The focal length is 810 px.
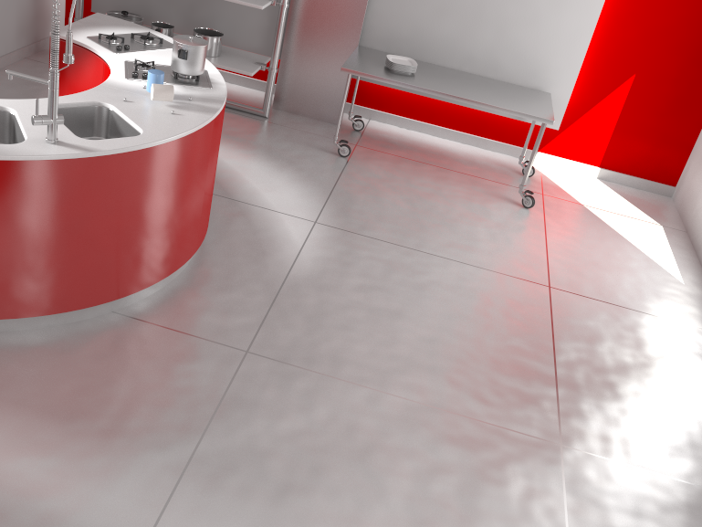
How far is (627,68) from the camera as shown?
6.50 meters

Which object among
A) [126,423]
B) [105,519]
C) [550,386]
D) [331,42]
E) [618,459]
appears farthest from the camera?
[331,42]

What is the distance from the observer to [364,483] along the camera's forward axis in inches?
128

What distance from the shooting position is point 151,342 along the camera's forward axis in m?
3.71

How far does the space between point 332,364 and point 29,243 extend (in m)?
1.49

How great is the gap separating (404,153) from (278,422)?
3502mm

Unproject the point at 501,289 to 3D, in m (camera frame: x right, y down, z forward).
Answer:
(0.90, 0.15, 4.89)

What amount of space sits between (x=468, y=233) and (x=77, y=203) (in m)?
2.86

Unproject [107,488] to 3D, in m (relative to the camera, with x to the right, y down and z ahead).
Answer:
(-0.89, 0.82, 2.93)

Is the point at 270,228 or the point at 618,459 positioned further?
the point at 270,228

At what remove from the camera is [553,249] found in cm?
552

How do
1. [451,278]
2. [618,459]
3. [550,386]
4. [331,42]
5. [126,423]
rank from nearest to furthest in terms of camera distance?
[126,423] < [618,459] < [550,386] < [451,278] < [331,42]

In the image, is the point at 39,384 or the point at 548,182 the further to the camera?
the point at 548,182

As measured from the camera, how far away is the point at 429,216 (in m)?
5.57

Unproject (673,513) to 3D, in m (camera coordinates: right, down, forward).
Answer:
(1.36, 1.05, 3.50)

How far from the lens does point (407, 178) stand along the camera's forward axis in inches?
239

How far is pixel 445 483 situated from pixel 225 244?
199cm

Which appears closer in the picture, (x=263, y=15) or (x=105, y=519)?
(x=105, y=519)

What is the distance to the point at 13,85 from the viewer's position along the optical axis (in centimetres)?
604

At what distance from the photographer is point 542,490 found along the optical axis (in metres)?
3.44

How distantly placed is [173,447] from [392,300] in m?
1.70

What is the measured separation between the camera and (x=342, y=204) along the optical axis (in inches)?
214

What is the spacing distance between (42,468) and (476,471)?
5.74 feet
